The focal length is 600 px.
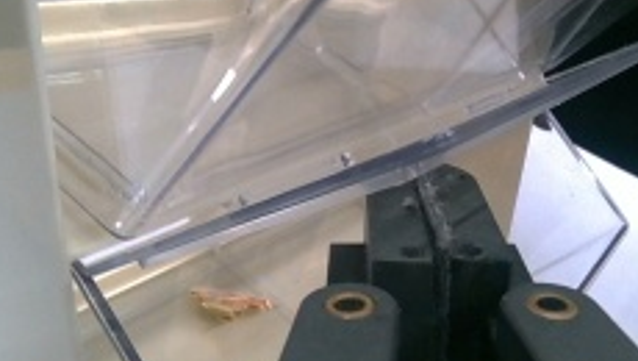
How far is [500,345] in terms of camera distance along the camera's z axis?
0.07 m

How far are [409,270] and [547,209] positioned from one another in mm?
407

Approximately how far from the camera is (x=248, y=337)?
0.28 meters

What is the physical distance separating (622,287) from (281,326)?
24.1 centimetres

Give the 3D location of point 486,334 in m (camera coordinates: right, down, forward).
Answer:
(0.024, 0.022, 0.084)

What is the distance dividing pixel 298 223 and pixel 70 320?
9.17 inches

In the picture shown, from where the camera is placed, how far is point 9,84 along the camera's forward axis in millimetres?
118

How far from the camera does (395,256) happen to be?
85 mm

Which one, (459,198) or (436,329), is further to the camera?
(459,198)

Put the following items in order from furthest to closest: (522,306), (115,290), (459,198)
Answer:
(115,290), (459,198), (522,306)

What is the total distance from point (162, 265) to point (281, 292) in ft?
0.20

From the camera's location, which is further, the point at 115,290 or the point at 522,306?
the point at 115,290

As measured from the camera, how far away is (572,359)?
0.207 ft

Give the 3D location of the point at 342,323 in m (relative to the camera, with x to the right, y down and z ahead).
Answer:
(0.003, 0.017, 0.072)

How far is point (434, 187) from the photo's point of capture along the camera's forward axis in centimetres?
11.4

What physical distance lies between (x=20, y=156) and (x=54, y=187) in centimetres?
1.1

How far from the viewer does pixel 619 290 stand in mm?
382

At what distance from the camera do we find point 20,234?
13.4 centimetres

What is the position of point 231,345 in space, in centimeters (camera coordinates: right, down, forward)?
(-3.9, 7.4, 27.0)

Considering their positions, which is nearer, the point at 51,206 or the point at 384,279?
the point at 384,279

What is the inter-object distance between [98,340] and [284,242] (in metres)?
0.21

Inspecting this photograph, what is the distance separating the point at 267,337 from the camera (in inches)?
10.99

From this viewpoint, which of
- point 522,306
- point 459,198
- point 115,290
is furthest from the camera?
point 115,290
